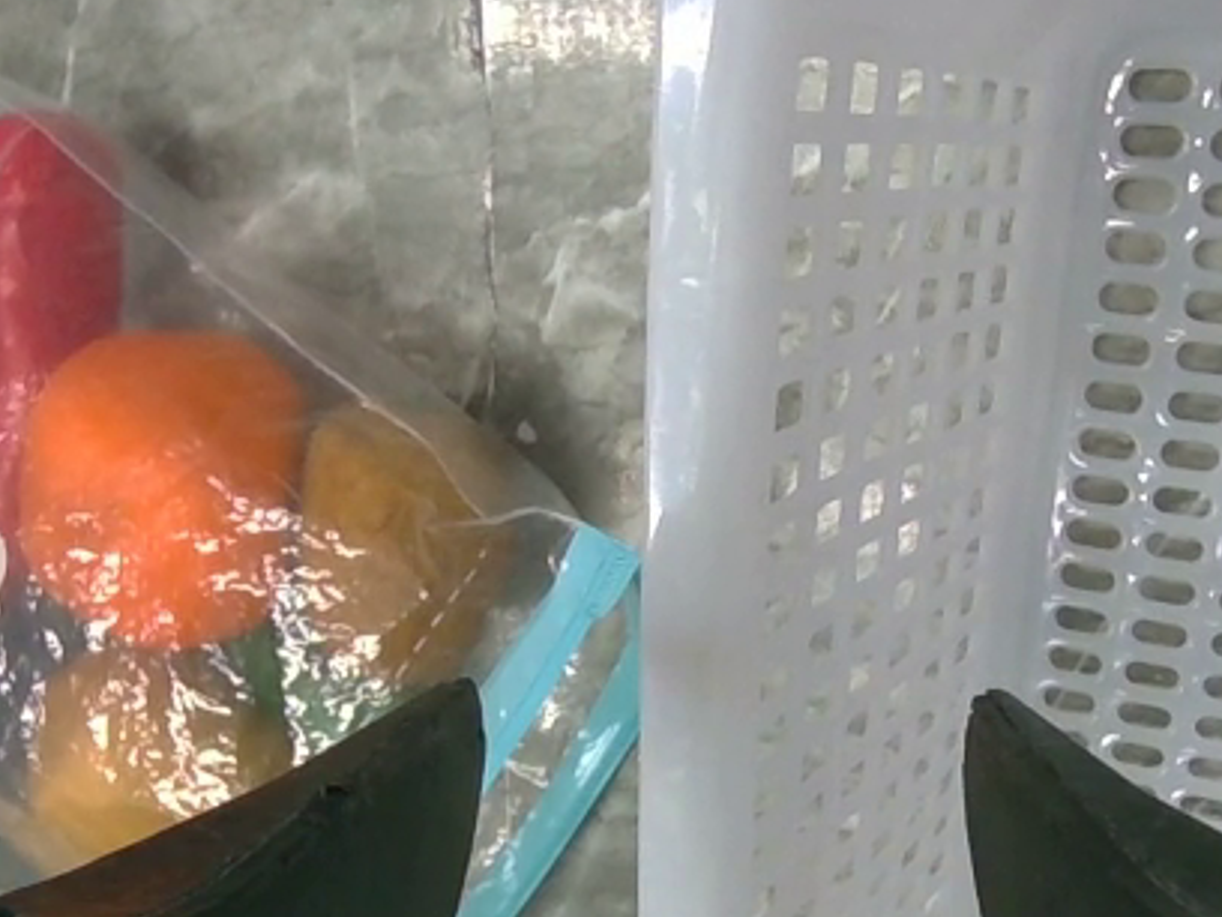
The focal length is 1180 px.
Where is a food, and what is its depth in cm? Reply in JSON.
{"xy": [166, 433], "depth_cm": 24.9}
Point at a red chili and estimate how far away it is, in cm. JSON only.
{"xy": [46, 172], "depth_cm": 26.7}
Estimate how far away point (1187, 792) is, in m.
0.251
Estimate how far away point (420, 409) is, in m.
0.266
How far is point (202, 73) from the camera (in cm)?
28.3
